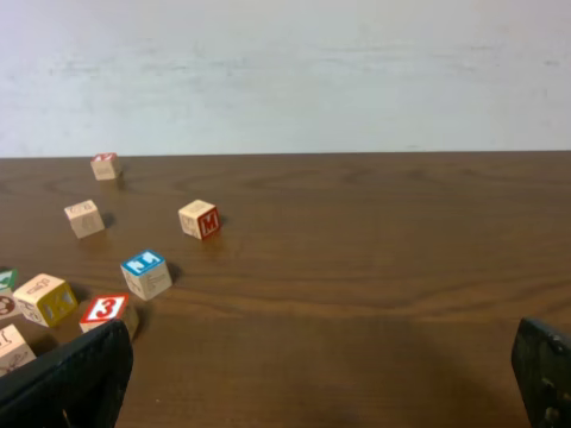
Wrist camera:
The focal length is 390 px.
Query: If the pale block near 0,352 were pushed directly away from the centre of the photo, which way would it move in the image, right or left? Answer in JSON.
Result: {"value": "left"}
Query: Does the pale block near 0,352 fall inside the right half of the frame? Answer in JSON.
Result: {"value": "no"}
